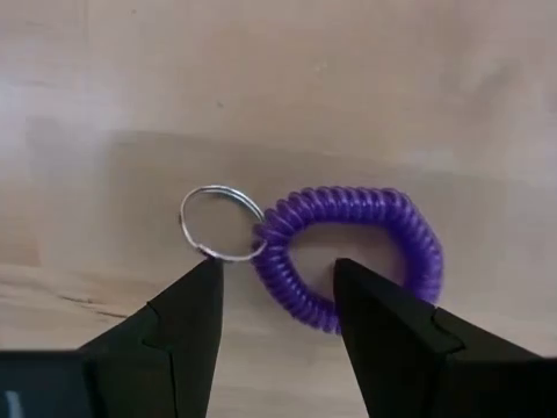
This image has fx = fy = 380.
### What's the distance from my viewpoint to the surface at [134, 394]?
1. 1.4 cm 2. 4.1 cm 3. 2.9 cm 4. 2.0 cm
2

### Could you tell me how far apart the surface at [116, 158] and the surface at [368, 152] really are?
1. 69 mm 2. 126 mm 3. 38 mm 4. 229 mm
1

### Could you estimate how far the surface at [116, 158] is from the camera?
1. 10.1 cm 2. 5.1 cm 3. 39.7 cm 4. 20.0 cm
1

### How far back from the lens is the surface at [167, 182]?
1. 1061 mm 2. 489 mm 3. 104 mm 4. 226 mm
3

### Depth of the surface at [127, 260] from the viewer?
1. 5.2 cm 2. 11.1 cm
2

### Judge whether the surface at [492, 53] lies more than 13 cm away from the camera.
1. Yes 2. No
2

